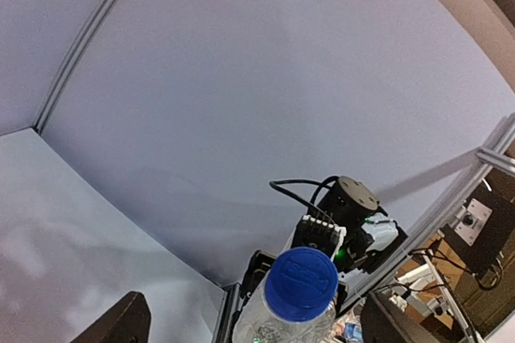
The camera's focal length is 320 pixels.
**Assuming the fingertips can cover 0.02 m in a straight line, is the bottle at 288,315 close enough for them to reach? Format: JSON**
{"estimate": false}

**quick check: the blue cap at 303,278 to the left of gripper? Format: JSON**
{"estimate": false}

